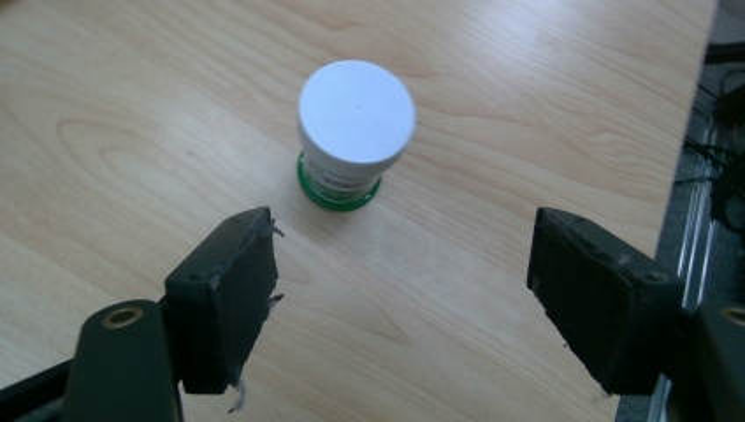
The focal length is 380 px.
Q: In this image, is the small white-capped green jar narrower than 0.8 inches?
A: no
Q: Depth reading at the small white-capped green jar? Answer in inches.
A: 5.0 inches
